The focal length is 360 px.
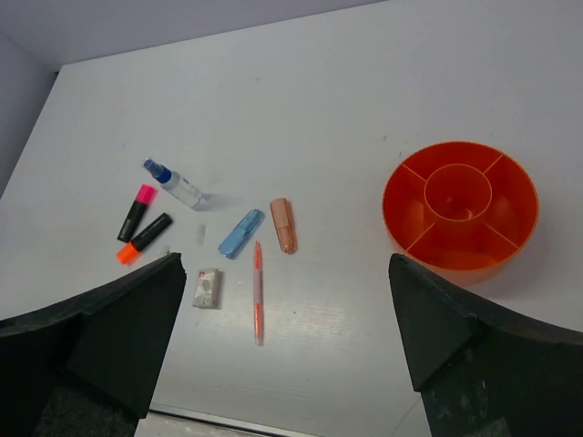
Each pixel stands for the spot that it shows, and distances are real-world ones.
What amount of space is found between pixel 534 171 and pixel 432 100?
0.566 feet

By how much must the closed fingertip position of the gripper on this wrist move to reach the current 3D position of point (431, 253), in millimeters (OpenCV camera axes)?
(153, 23, 250)

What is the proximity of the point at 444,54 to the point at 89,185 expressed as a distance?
67.6 cm

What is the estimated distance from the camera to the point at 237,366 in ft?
1.532

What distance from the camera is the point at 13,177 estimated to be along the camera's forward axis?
2.552 ft

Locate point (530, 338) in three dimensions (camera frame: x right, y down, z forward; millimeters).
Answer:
(42, 22, 64)

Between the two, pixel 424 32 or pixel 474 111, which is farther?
pixel 424 32

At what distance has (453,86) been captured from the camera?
1.721 ft

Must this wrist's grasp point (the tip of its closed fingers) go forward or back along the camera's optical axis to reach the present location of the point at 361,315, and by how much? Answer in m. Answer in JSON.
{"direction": "forward", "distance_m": 0.294}

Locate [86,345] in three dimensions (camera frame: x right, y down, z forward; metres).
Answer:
(-0.049, 0.030, 0.082)

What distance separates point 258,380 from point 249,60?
1.833 feet

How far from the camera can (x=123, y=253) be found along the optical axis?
1.894 feet

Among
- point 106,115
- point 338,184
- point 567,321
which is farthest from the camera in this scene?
point 106,115

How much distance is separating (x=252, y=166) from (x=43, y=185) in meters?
0.479

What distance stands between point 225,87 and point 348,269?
0.425 meters

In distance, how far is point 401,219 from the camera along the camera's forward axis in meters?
0.436

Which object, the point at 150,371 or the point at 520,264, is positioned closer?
the point at 150,371

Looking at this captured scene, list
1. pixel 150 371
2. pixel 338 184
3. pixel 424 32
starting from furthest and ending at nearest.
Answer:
pixel 424 32 > pixel 338 184 > pixel 150 371

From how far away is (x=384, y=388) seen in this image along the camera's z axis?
0.405 metres

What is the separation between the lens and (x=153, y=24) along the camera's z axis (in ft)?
2.457

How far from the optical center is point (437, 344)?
0.097m

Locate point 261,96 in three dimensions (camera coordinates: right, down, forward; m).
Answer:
(-0.067, -0.214, 0.637)

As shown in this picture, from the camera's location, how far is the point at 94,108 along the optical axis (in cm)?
77.9

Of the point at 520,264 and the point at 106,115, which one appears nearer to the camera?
the point at 520,264

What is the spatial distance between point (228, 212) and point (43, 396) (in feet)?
1.641

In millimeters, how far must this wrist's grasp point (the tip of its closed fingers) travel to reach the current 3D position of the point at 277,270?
357

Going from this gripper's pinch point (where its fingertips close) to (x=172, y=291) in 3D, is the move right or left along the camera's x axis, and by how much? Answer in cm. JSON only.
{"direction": "left", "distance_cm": 4.3}
